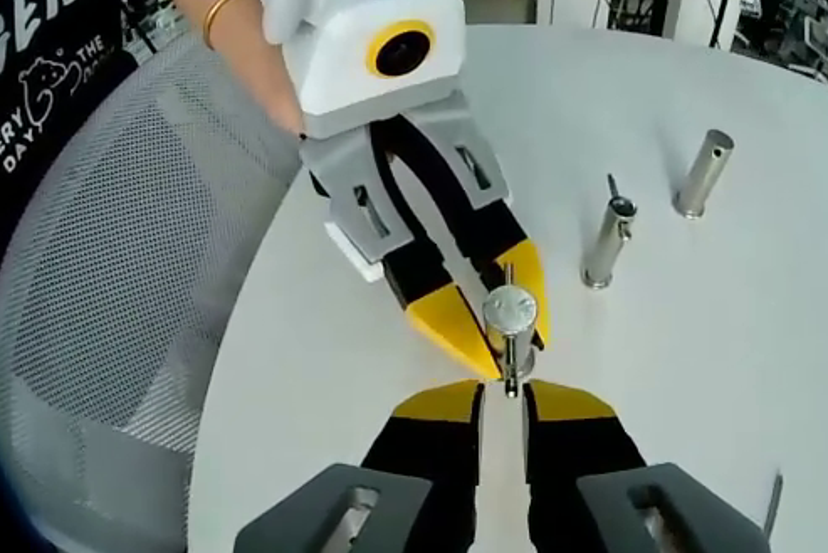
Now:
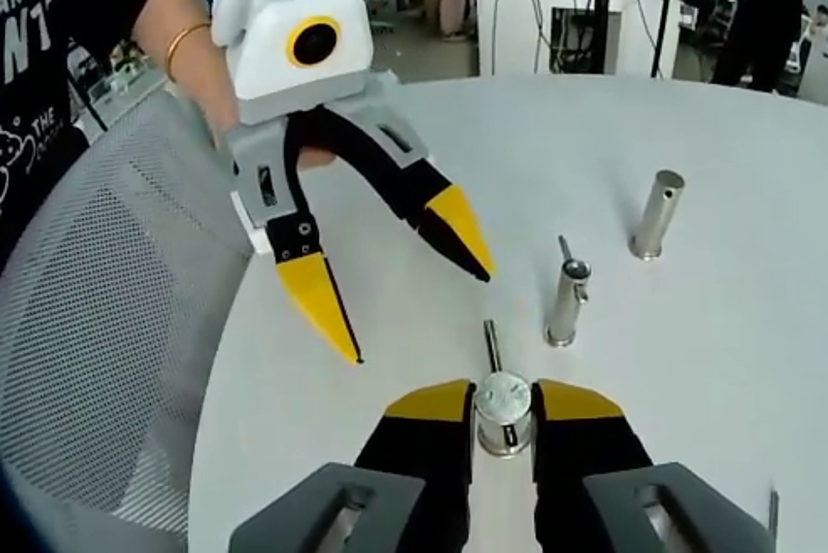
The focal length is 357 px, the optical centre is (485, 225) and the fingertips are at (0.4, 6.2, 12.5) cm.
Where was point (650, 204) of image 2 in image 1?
[698, 161]
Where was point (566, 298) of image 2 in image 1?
[609, 236]
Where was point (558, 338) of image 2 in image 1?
[595, 279]
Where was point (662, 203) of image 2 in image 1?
[709, 161]
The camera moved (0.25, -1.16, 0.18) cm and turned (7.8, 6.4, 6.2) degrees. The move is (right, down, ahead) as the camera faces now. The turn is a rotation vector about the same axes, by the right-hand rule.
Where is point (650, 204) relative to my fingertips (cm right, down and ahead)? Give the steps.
In image 1: (698, 161)
Lens distortion: too large to triangulate
Depth by eye ≈ 20.9 cm
Right of the camera ≈ 10.5 cm
Down from the camera ≈ -1.4 cm
From the fingertips = (right, down, depth) − fingertips = (10.5, -1.4, 20.9) − (0.4, 6.2, 12.5) = (10.1, -7.6, 8.4) cm
Would closing now pinch that exact spot? no
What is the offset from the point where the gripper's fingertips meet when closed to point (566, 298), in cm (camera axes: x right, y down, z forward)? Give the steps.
In image 1: (609, 236)
Lens distortion: too large to triangulate
Depth by eye ≈ 15.9 cm
Right of the camera ≈ 3.8 cm
Down from the camera ≈ 3.3 cm
From the fingertips = (right, down, depth) − fingertips = (3.8, 3.3, 15.9) − (0.4, 6.2, 12.5) = (3.4, -2.9, 3.4) cm
Would closing now pinch that exact spot? no
